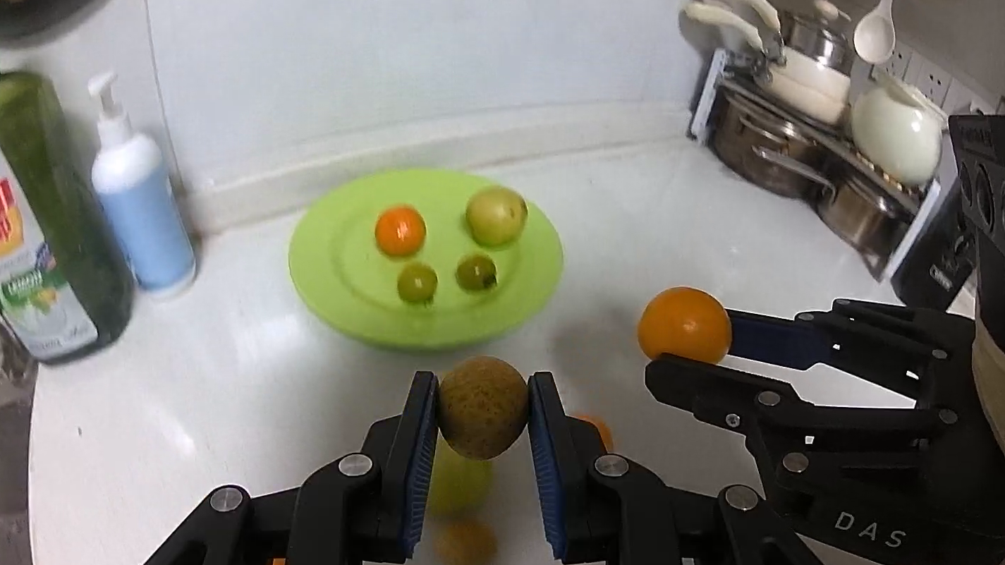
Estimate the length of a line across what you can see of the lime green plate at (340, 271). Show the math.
True size ≈ 21.6 cm
Edge pixels: (288, 259), (562, 259)
Apparent size = 562 − 288 = 274 px
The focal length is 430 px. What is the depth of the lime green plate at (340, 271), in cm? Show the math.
Distance = focal length × true size / apparent size = 430 × 21.6 / 274 = 33.9 cm
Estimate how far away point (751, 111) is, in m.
0.508
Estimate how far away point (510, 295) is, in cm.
31.9
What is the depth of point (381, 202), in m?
0.392
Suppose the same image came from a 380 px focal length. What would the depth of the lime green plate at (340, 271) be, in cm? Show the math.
Distance = focal length × true size / apparent size = 380 × 21.6 / 274 = 30.0 cm
